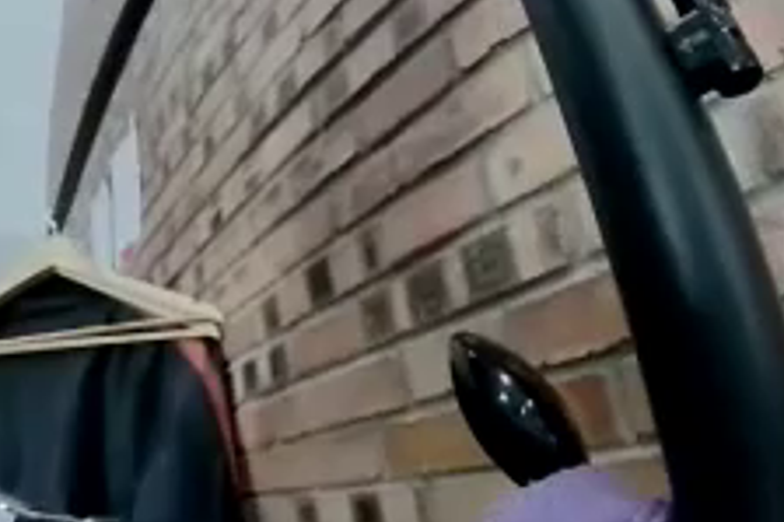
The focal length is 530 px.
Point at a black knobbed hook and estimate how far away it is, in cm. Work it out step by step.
Location: (516, 411)
Edges: (471, 426), (547, 382)
Size in pixels = sqrt((547 - 471)**2 + (426 - 382)**2) = 88 px
True size ~ 2.1 cm
Depth = focal length * true size / size in pixels = 530 * 2.1 / 88 = 12.6 cm
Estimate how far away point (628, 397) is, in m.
0.33
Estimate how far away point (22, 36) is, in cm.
197.4
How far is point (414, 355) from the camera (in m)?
0.45
